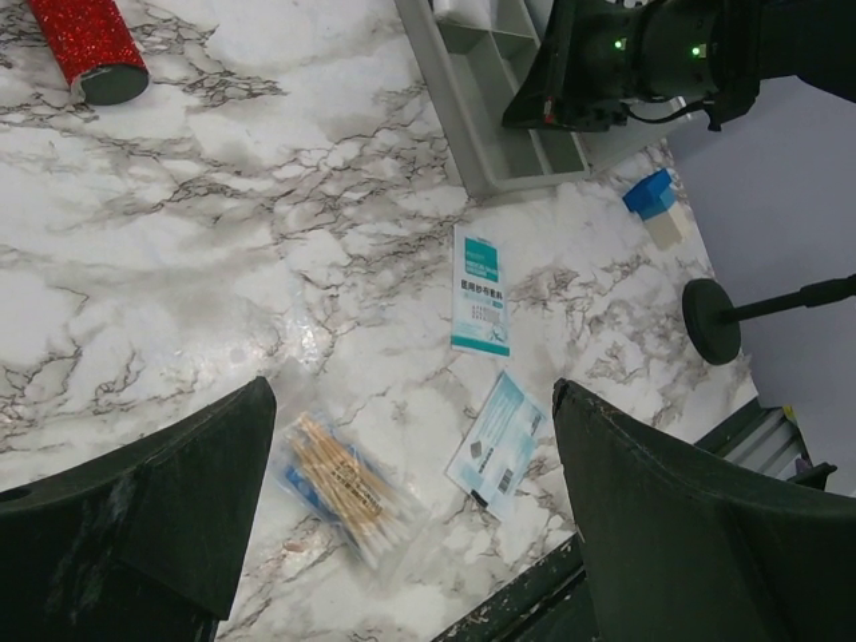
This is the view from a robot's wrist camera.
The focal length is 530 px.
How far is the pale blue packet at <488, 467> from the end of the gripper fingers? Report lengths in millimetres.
255
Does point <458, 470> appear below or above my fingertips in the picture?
Below
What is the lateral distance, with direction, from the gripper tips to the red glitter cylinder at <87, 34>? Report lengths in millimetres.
left by 165
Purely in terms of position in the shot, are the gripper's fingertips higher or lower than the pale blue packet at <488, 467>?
Higher
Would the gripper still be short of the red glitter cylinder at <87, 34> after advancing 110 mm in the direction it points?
Yes
